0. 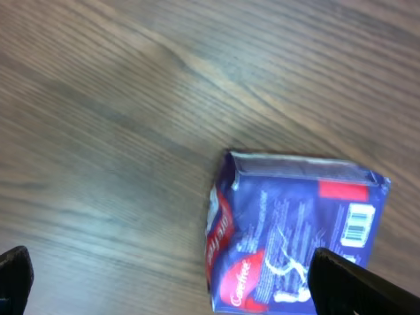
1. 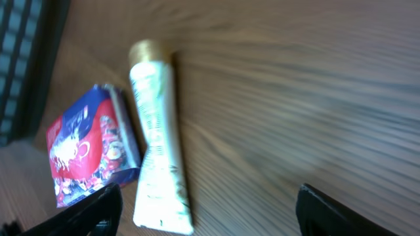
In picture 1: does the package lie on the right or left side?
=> Left.
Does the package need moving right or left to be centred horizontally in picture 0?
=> Left.
